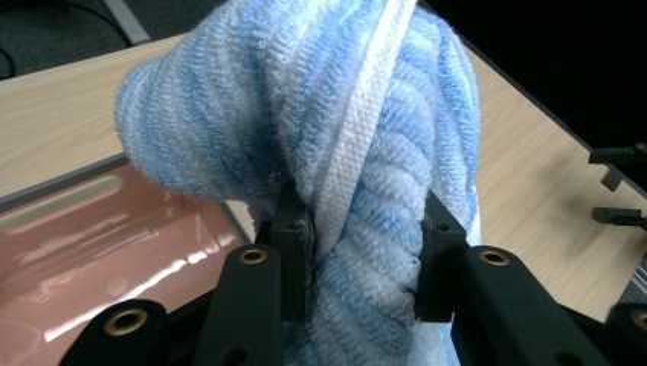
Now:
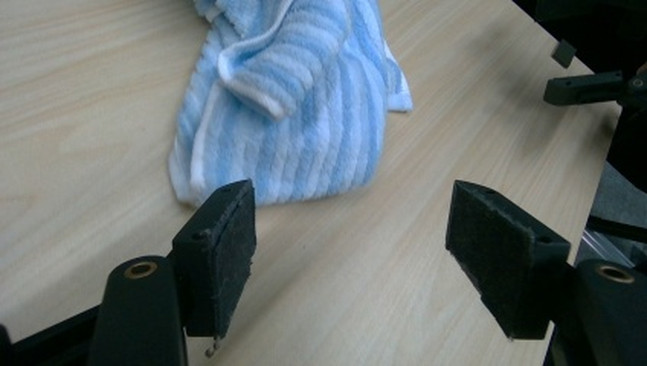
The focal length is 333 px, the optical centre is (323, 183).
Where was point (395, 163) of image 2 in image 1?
hidden
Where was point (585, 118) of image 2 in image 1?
[625, 230]
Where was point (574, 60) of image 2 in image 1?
[621, 184]
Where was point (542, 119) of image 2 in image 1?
[590, 227]
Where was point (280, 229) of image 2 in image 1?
hidden
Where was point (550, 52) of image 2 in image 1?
[600, 178]
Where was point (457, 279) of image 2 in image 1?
hidden
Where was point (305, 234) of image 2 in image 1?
hidden
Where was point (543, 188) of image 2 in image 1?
[581, 281]
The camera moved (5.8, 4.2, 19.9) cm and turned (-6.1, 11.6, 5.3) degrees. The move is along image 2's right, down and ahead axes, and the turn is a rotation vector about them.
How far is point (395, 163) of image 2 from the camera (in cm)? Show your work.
Same point in image 1: hidden, so can't triangulate
Estimated depth ≈ 21.1 cm
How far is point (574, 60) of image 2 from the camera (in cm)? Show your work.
Same point in image 1: (621, 184)
Lens distortion: small
Corrected for the turn = (621, 184) rotated by (6.1, -11.6, -5.3) degrees = (516, 130)
Parallax in y = 130 - 60 = 70 px
Pixels from centre = 130 - 183 = -53 px
Depth = (focal length × move down - pixels from centre × move ahead) / parallax = (333 × 4.2 - (-53) × 19.9) / 70 = (1398.6 - (-1054.7)) / 70 = 2453.3 / 70 = 35.0 cm
